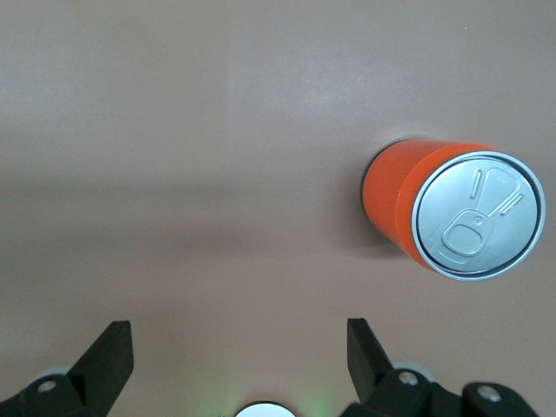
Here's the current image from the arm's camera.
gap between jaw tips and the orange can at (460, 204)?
37 cm
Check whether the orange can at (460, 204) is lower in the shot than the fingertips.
no
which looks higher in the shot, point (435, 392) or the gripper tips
the gripper tips
